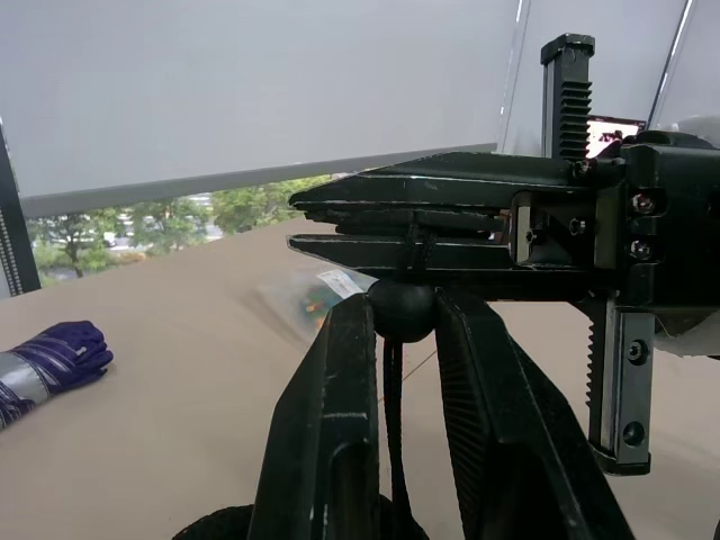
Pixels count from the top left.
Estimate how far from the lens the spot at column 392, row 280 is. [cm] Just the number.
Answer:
10.7
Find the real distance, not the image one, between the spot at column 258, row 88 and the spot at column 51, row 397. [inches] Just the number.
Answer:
25.3
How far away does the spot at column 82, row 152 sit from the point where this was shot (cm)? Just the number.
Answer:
67.1
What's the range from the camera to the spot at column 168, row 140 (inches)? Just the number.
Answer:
29.4
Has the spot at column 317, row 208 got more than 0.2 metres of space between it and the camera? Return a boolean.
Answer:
False
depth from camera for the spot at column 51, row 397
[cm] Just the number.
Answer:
34.0
